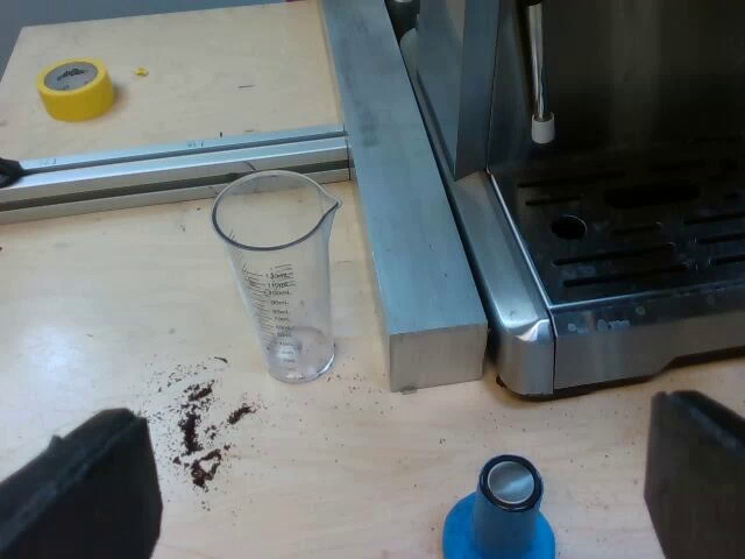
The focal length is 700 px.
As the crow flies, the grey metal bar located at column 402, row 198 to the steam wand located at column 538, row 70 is 10.3 centimetres.
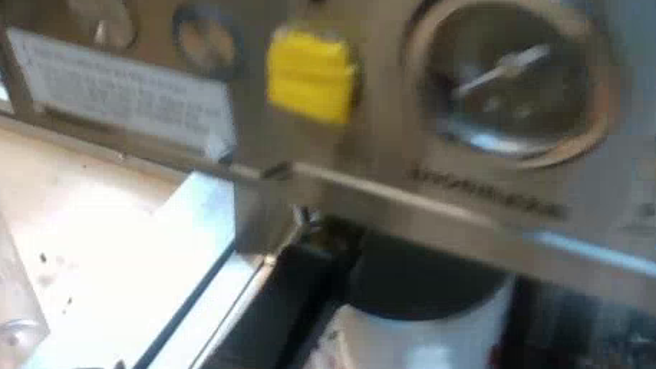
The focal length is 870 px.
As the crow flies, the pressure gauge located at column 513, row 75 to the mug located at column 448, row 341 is 14.8 centimetres.
